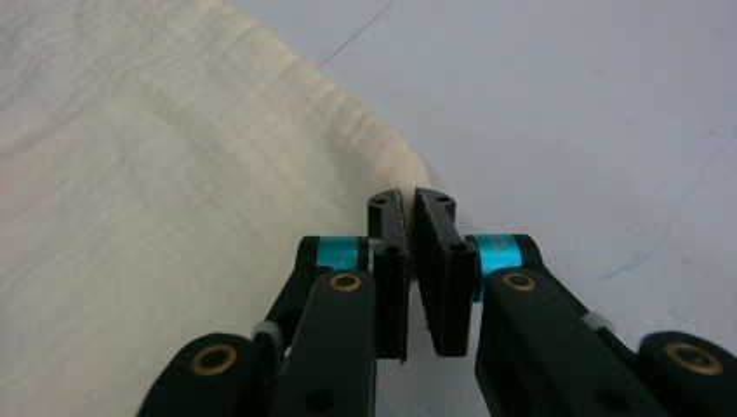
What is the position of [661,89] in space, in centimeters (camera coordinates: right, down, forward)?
(10.1, -4.1, 12.9)

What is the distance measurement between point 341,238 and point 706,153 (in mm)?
119

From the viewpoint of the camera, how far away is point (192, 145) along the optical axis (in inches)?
5.70

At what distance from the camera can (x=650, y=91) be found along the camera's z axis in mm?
129

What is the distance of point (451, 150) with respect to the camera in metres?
0.130

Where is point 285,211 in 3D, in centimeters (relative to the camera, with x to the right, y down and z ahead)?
(-2.8, 0.1, 12.8)

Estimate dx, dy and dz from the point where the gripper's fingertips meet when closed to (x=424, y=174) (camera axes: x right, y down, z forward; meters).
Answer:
(0.009, -0.017, 0.004)

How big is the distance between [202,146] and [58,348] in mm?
80

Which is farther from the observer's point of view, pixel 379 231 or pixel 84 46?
pixel 84 46

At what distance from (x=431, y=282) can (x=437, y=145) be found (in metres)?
0.061

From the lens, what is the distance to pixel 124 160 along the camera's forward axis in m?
0.146

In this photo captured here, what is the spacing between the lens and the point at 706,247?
10.7cm

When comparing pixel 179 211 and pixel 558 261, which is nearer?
pixel 558 261

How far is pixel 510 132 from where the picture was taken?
0.130 meters

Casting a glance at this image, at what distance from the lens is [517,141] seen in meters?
0.128

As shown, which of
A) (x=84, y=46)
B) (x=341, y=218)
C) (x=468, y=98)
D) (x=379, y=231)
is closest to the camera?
(x=379, y=231)

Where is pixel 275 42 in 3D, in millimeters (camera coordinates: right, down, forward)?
(-40, -71, 162)

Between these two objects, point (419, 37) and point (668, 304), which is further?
point (419, 37)

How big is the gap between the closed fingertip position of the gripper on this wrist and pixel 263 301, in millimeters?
47

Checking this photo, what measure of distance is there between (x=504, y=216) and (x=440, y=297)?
50 millimetres

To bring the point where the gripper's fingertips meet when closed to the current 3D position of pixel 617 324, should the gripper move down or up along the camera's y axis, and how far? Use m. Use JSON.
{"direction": "down", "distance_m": 0.025}

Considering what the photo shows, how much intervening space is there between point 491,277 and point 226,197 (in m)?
0.097

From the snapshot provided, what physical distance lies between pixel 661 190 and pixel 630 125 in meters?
0.024

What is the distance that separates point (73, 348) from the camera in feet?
0.387

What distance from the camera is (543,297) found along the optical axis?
66 mm

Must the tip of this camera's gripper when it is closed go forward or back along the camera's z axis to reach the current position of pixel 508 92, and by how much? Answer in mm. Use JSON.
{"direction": "forward", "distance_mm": 24}

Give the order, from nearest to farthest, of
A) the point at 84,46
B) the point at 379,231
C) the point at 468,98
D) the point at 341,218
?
the point at 379,231
the point at 341,218
the point at 468,98
the point at 84,46
